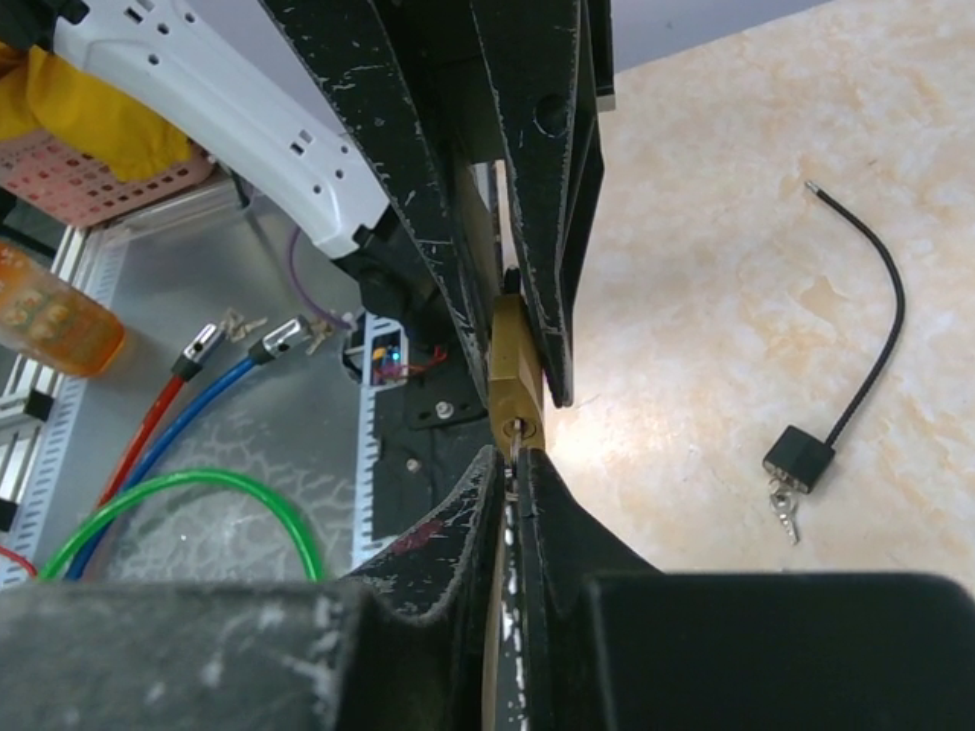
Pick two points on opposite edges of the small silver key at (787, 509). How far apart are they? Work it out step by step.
Real size ≈ 3.1 cm
Endpoints: (775, 485), (798, 530)
Apparent size = √((798 - 775)² + (530 - 485)²) = 51 px
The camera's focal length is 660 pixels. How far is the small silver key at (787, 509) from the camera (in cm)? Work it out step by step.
Depth = focal length · real size / apparent size = 660 · 3.1 / 51 = 40.1 cm
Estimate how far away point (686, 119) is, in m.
0.610
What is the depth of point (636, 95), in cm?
64.8
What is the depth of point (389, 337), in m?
0.591
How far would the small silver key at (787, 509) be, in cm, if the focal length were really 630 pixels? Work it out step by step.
Depth = focal length · real size / apparent size = 630 · 3.1 / 51 = 38.3 cm
